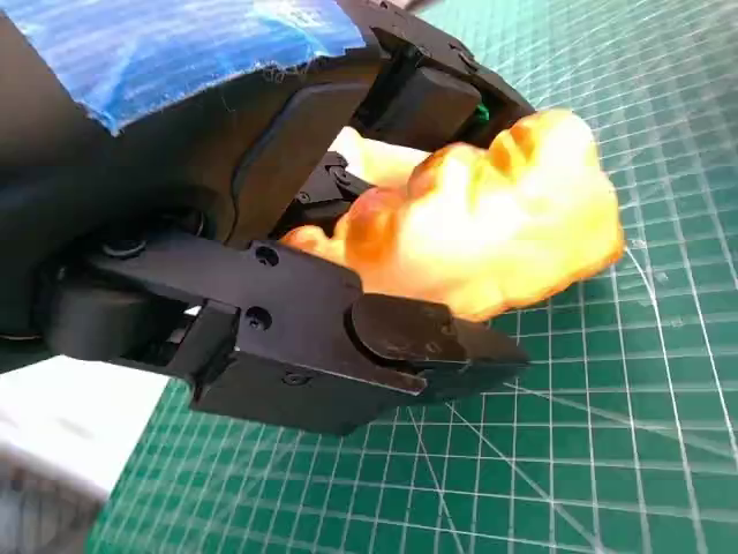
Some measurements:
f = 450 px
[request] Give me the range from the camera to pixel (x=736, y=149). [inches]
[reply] 5.5 inches
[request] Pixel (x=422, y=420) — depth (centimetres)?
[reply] 14.2 centimetres
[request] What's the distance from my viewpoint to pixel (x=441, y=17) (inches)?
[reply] 13.2 inches
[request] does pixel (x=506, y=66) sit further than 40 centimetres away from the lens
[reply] no
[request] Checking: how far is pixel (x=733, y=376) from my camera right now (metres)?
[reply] 0.106 metres
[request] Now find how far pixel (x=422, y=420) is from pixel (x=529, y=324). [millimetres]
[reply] 45 millimetres
